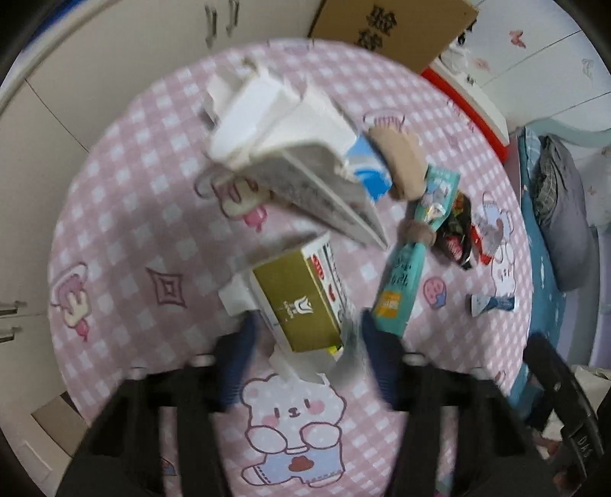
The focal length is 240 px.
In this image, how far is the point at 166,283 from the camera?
0.412 ft

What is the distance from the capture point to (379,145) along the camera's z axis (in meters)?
0.157

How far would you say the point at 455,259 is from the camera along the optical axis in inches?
6.44

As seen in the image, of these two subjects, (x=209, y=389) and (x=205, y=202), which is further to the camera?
(x=205, y=202)

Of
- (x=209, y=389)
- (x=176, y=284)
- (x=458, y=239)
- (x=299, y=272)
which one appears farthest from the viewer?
(x=458, y=239)

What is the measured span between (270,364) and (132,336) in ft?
0.310

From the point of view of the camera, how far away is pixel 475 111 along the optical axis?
2.727ft

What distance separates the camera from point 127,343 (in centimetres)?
11.3

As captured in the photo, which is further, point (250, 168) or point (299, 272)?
point (299, 272)

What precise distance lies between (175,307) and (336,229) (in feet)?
0.383

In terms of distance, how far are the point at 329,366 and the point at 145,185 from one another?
15.9 centimetres

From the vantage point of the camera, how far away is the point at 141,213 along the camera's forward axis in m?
0.124

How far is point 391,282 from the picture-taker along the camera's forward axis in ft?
0.507

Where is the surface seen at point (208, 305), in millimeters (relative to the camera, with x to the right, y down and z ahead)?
(-60, 30, 131)

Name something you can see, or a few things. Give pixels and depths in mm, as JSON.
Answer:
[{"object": "teal wrapper", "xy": [404, 283], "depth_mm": 148}, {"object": "round pink checked table", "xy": [133, 213], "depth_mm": 122}]

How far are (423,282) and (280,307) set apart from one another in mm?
125

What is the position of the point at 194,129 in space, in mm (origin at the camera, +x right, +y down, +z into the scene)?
(-81, -91, 137)

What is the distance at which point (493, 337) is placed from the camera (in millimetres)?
200
